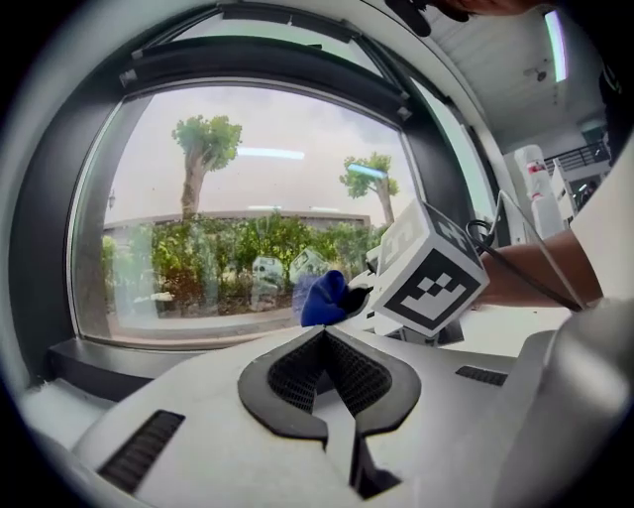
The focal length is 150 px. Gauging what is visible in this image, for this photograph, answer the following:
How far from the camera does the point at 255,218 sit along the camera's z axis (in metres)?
0.248

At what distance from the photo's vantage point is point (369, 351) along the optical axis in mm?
69

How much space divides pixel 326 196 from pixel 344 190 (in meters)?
0.050

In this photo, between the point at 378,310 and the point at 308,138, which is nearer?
the point at 378,310

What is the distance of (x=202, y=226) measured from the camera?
217mm

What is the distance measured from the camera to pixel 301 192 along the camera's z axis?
0.924 feet

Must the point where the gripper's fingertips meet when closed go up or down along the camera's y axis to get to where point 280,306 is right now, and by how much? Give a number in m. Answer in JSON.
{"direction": "down", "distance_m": 0.046}

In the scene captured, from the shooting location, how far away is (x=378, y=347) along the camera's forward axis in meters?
0.073

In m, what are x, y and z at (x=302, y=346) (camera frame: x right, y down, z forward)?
(-0.012, 0.057, 0.081)

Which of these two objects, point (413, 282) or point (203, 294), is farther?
point (203, 294)

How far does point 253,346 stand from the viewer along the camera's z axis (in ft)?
0.243

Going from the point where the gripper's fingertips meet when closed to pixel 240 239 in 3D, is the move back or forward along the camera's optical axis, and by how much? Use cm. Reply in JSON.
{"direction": "forward", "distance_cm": 12.9}

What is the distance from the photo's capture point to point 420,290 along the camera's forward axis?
79 mm

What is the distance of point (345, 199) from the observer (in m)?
0.317

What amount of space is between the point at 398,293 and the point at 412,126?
595 mm

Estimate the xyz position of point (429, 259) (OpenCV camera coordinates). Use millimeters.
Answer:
(58, 4, 71)

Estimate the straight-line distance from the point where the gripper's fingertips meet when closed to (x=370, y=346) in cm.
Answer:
4.0

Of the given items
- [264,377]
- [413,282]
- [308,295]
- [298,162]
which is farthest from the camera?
[298,162]

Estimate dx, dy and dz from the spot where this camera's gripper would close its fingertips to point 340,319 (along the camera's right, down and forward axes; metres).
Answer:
(0.013, 0.028, 0.061)

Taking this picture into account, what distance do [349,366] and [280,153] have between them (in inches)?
13.79

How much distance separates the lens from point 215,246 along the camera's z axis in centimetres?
22.4

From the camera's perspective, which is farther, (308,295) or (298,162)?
(298,162)

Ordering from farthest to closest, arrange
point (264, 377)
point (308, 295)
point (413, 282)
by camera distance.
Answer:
1. point (308, 295)
2. point (413, 282)
3. point (264, 377)

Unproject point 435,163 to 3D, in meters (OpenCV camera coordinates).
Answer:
(0.334, -0.267, 0.344)

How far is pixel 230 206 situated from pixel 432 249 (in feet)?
0.942

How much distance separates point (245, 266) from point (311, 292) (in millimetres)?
138

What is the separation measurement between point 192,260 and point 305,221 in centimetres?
21.8
